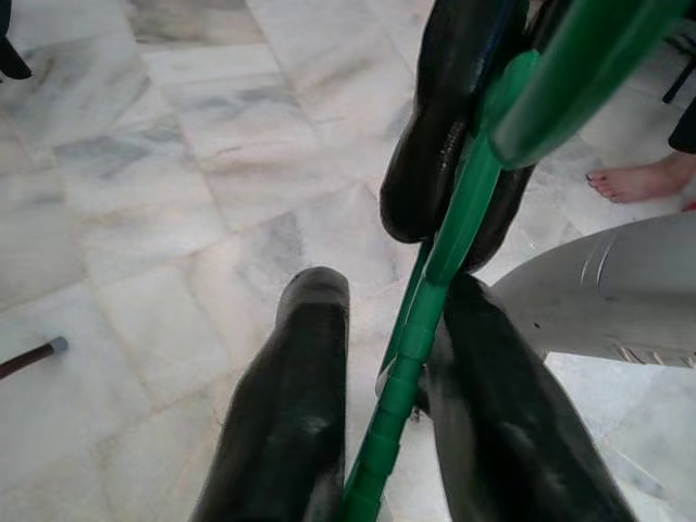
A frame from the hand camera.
Input: distance from camera to the surface at (184,122)? Use mm. A rough figure will do.
Output: About 1011 mm from the camera.
Input: Tell me how far into the scene the surface at (64,233) sits, measured from the camera. Use mm. A rough figure will do.
Output: It's about 873 mm away.
Input: Of the surface at (202,299) and the surface at (491,230), which one is farther from the camera?
Output: The surface at (202,299), it's more distant.
Input: At what distance from the camera does the surface at (457,269) appear? Use mm. A rough figure will do.
Output: That's 80 mm.
Input: Measure how far the surface at (457,269) and the surface at (64,233) are from each other. Use mm. A rough figure will do.
Output: I get 990 mm.
Input: Which is closest to the camera between the surface at (250,82) and the surface at (429,288)?
Output: Pretty sure it's the surface at (429,288).
